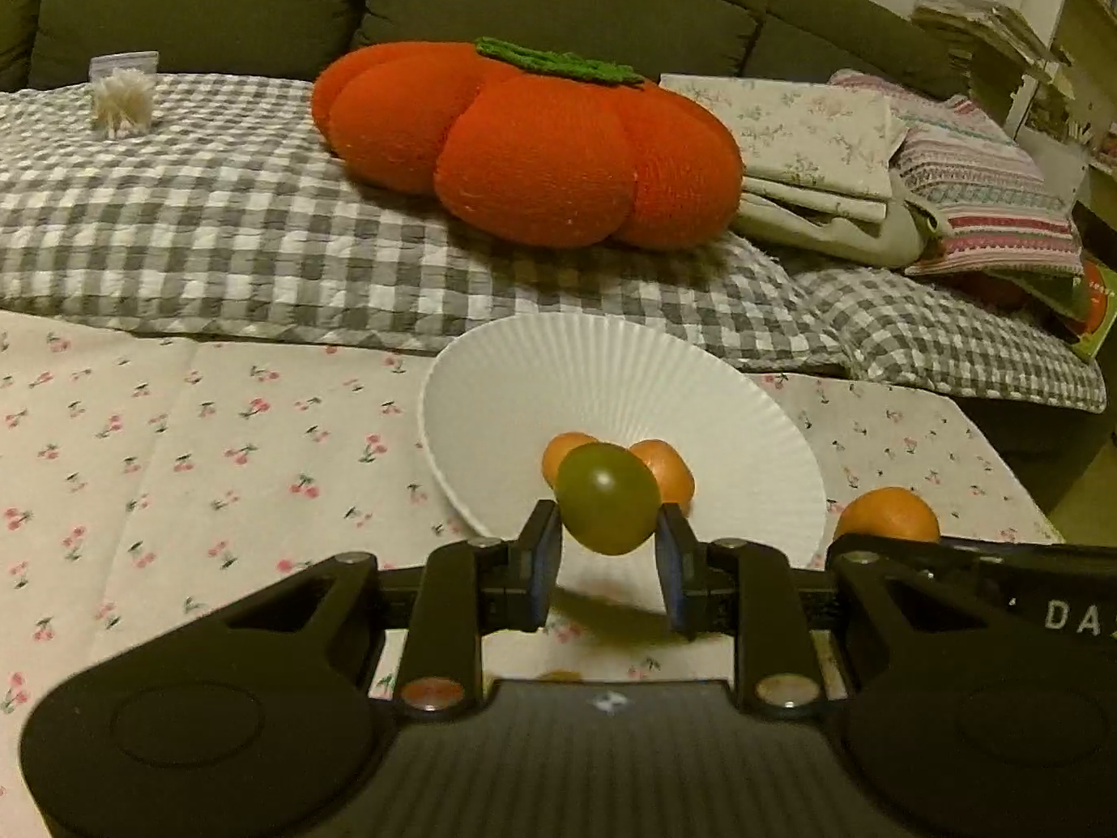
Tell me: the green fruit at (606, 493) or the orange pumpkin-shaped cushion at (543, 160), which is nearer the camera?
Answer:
The green fruit, by the look of it.
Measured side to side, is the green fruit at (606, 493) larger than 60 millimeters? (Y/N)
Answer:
N
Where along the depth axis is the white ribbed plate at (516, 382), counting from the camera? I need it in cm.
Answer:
Close to 33.2 centimeters.
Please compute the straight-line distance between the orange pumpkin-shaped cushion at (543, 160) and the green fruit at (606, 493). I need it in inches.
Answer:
Straight line: 10.4 inches.
